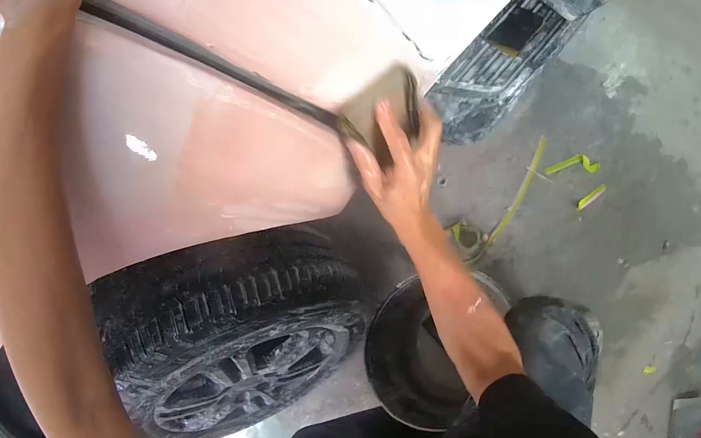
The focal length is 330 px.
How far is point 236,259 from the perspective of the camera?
0.487 metres

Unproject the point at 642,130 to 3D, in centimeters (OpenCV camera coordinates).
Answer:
(78.6, -23.6, 60.9)

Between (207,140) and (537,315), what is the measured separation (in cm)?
43.1

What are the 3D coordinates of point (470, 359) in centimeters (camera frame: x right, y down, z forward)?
(14.5, 17.3, 36.1)

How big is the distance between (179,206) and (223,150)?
60mm

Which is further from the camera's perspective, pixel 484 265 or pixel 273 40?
pixel 484 265

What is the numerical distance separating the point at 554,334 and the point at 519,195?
506 mm

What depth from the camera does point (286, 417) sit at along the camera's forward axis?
1.037m

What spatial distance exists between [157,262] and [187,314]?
9.7 centimetres

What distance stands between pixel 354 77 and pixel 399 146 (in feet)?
0.272

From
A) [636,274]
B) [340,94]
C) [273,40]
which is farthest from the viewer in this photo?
[636,274]

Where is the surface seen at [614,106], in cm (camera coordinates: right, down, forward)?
(73.2, -31.2, 66.4)

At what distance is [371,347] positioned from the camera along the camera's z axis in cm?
59.4

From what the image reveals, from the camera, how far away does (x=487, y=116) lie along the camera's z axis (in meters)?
0.501

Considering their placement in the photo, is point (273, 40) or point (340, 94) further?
point (340, 94)

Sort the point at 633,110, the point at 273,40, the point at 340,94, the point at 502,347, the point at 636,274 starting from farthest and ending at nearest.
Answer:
the point at 633,110
the point at 636,274
the point at 502,347
the point at 340,94
the point at 273,40

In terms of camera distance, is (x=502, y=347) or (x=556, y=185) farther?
(x=556, y=185)

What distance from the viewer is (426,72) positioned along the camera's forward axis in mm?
378

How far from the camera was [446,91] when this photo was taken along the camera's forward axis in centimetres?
53.1

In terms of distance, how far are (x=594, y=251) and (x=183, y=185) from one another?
2.768 feet

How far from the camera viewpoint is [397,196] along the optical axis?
1.173 ft

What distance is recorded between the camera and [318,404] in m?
0.961

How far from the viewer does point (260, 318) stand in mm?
460
